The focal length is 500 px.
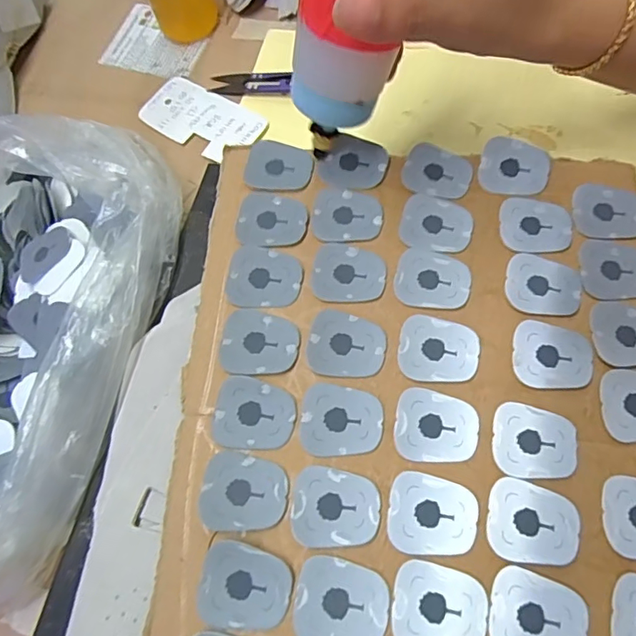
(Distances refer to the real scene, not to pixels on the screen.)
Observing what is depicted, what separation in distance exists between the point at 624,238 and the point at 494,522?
17.0 centimetres

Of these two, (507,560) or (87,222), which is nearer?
(507,560)

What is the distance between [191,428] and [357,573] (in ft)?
0.33

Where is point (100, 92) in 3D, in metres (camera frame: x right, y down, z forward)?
(-0.183, -0.189, 0.419)

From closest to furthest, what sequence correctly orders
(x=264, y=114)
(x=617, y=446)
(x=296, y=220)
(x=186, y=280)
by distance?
(x=617, y=446)
(x=296, y=220)
(x=186, y=280)
(x=264, y=114)

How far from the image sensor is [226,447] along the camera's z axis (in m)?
0.24

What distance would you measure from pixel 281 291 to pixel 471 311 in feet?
0.32

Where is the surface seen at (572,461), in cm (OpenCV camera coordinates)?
(11.8, 6.6, 23.2)

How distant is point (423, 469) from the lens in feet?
0.76

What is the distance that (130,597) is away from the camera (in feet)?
0.72

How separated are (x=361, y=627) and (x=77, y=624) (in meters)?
0.12

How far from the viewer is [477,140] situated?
352mm

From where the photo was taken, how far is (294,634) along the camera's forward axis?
0.677 feet

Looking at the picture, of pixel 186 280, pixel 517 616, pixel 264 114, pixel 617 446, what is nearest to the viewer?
pixel 517 616

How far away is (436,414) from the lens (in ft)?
0.79

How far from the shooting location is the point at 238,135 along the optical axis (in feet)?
1.23

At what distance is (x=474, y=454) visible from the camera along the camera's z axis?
234 mm

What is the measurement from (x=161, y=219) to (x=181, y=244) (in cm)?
2.2

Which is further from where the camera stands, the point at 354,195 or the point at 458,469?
the point at 354,195

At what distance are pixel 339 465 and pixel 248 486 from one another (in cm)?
4.3

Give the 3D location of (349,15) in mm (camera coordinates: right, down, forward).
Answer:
(12, -119, 196)

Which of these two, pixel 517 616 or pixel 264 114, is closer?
pixel 517 616

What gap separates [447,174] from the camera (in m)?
0.29
